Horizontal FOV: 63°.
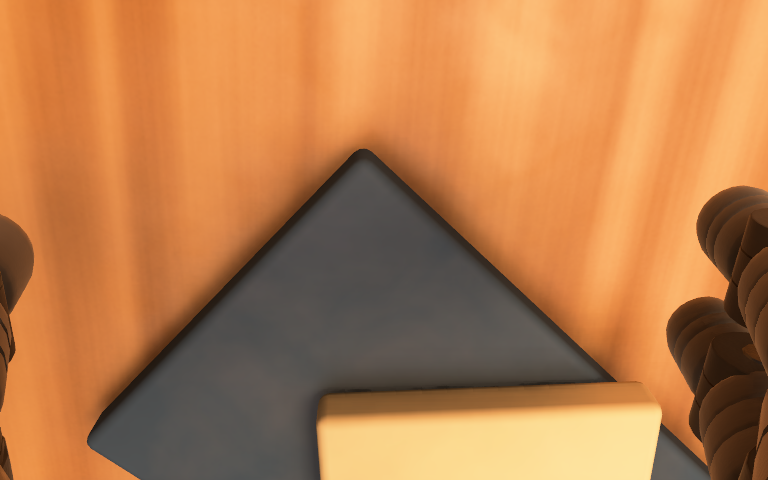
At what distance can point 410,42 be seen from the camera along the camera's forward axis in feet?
0.766

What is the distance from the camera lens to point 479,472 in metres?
0.255

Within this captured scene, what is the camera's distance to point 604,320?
28.3 cm

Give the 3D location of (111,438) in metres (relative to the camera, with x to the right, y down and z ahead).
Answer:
(-0.118, 0.086, 0.269)

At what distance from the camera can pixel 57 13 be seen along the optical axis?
0.739 feet

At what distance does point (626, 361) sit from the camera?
292 mm

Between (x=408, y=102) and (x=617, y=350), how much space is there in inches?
5.99

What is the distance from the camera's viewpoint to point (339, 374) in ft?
0.855

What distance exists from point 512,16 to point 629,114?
0.062m

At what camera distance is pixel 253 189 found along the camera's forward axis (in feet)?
0.831

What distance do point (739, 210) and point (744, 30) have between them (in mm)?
134

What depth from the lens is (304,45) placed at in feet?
0.763

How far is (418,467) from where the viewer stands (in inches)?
9.96

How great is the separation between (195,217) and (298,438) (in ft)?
0.347

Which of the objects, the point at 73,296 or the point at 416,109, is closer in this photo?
the point at 416,109

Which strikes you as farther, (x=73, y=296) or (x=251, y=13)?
(x=73, y=296)

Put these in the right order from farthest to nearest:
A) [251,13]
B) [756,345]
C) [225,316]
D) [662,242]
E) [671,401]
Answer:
[671,401]
[662,242]
[225,316]
[251,13]
[756,345]

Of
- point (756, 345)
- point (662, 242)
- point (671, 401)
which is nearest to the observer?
point (756, 345)

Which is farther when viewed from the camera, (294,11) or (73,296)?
(73,296)

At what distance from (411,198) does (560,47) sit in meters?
0.081

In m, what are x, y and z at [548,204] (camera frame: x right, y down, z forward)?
(0.069, -0.015, 0.260)

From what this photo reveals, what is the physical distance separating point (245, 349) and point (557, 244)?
139mm

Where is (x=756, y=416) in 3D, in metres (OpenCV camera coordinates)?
(0.069, 0.033, 0.115)
